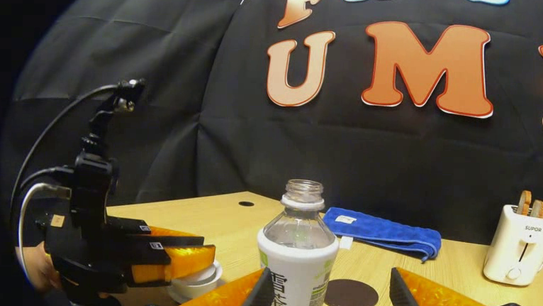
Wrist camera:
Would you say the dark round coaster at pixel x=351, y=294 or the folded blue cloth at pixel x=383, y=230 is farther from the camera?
the folded blue cloth
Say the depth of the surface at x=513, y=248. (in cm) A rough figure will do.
18 cm
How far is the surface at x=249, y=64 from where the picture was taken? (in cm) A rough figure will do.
94 cm
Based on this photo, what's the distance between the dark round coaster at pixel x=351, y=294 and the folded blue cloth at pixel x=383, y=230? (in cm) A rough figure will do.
27 cm
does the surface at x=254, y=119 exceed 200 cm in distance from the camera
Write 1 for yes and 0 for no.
0
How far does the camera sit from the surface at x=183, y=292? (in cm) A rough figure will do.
22 cm
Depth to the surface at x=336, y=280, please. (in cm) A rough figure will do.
33 cm
